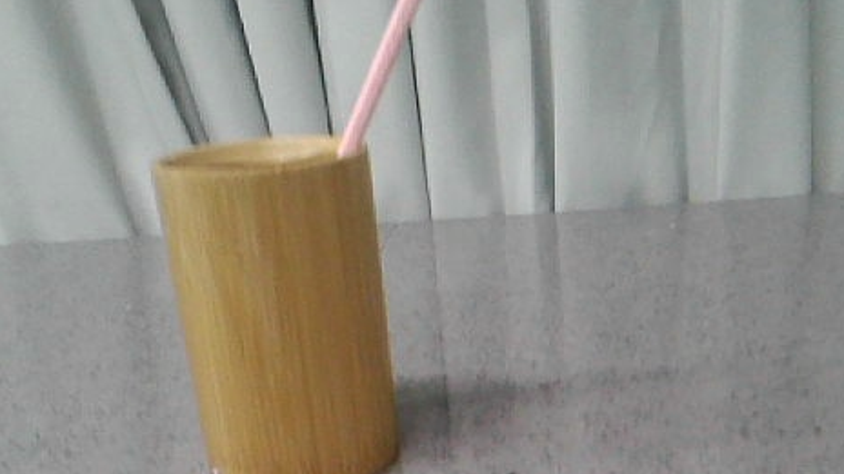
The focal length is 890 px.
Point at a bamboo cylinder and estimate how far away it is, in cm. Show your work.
Pixel: (271, 242)
Opposite edges: (184, 332), (384, 307)
Apparent span = √((384 − 184)² + (332 − 307)²) = 202 px
Actual span ≈ 7.7 cm
Distance = focal length × actual span / apparent span = 890 × 7.7 / 202 = 33.9 cm
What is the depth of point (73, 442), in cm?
42.6
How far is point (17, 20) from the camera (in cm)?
72.9
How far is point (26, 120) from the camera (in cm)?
76.4
